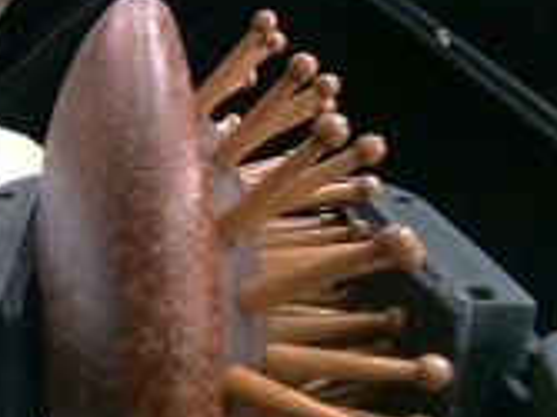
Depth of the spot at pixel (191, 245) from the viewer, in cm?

7.4 centimetres.

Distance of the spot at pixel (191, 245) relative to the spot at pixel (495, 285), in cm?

3.7 centimetres.

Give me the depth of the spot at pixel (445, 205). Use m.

1.309 metres.

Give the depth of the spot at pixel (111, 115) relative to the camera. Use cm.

8.0 centimetres.

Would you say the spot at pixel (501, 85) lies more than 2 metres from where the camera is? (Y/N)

N.

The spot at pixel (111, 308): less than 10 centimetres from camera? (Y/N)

Y.

